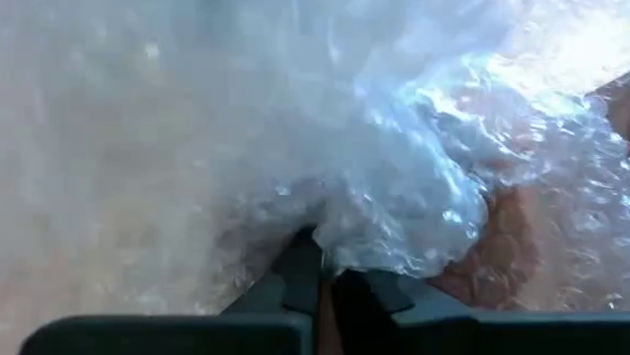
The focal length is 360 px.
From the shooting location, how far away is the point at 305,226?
101 millimetres

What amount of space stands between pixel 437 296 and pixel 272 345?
0.129ft

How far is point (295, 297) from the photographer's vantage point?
0.06 metres

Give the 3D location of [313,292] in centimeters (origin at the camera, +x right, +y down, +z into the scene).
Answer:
(0.0, 2.1, 6.5)

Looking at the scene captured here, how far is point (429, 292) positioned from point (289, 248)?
33 millimetres

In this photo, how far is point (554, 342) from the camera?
3.7 centimetres

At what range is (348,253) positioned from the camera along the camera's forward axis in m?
0.08

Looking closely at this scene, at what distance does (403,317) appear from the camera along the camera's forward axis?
0.181ft

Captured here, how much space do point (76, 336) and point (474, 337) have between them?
3.9 cm

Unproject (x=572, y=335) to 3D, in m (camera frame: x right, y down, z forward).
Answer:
(0.026, 0.016, 0.037)

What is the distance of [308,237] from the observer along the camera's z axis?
0.303 feet

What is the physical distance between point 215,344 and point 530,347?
3.2 centimetres

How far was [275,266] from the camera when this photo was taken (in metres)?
0.07

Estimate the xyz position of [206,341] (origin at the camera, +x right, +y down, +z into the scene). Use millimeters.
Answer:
(-11, 16, 34)

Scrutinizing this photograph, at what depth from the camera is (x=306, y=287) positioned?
2.59 inches

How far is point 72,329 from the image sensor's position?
0.108ft
